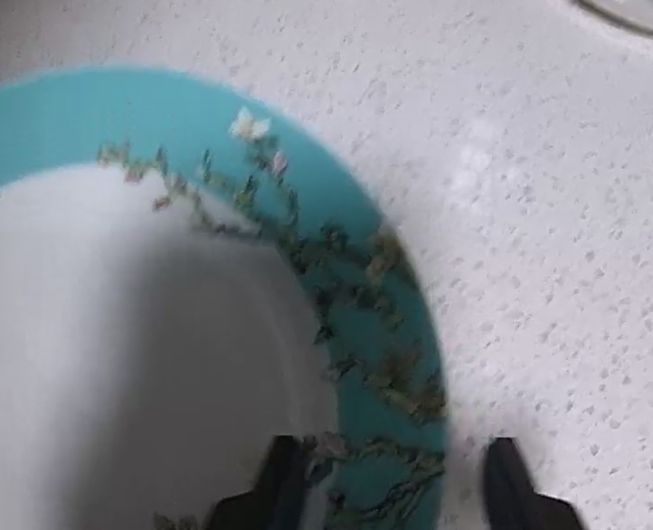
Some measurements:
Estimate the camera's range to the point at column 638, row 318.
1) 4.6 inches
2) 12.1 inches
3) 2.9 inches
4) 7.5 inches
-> 4) 7.5 inches
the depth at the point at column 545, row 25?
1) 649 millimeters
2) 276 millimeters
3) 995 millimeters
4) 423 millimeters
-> 2) 276 millimeters
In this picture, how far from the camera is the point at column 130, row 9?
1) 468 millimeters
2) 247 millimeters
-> 2) 247 millimeters
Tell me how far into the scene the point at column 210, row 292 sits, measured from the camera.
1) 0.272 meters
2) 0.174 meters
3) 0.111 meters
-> 2) 0.174 meters
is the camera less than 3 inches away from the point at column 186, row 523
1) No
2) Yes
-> 1) No
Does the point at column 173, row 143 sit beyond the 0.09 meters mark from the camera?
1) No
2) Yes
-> 2) Yes
